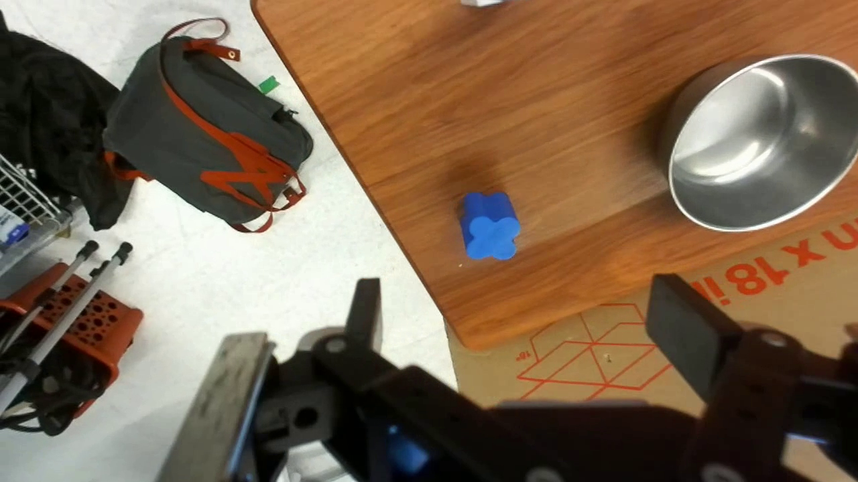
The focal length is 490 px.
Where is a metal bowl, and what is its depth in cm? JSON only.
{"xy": [764, 143], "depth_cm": 35.4}
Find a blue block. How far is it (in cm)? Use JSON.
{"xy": [491, 227], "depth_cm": 34.5}
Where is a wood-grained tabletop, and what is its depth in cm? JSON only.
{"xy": [589, 100], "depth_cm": 34.2}
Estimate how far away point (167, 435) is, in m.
1.59
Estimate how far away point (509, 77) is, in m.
0.33
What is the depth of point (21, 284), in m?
1.20
